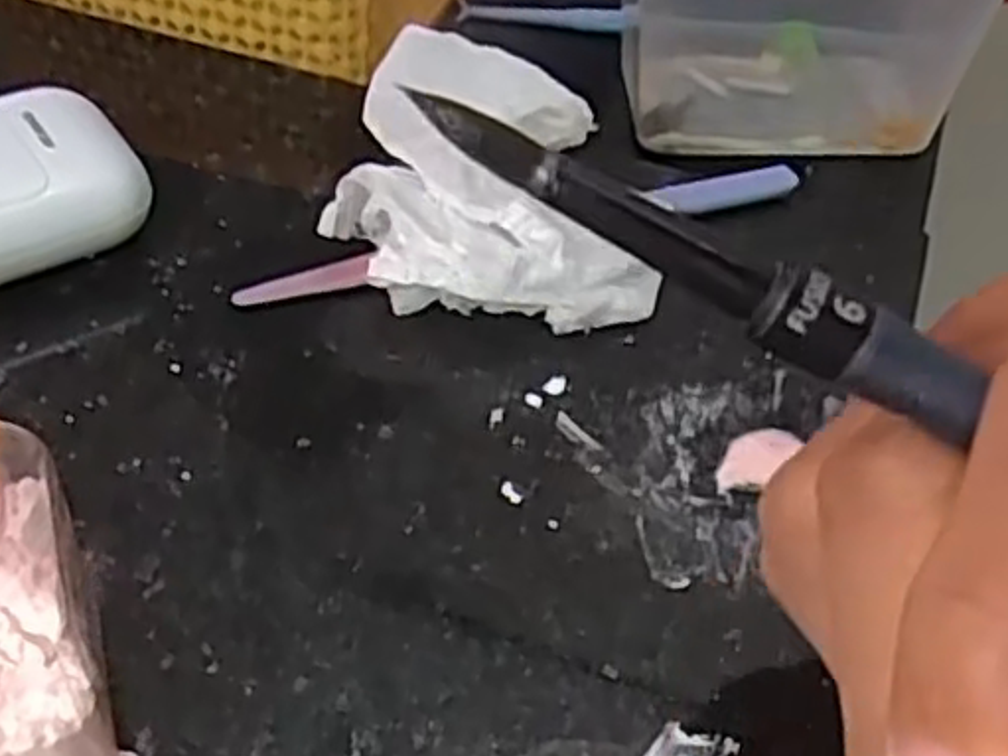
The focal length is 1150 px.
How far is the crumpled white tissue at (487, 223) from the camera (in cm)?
24.4
